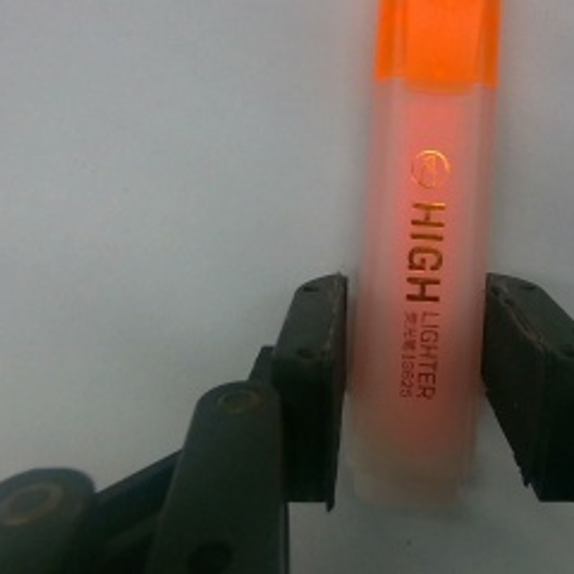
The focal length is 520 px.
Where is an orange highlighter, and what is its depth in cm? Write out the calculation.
Position in the image: (419, 295)
Opposite edges: (364, 248), (486, 255)
Size in pixels = sqrt((486 - 364)^2 + (255 - 248)^2) = 122 px
True size: about 2.1 cm
Depth = focal length * true size / size in pixels = 520 * 2.1 / 122 = 9.0 cm
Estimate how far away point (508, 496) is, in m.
0.115
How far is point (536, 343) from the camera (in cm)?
7.5
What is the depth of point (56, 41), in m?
0.110
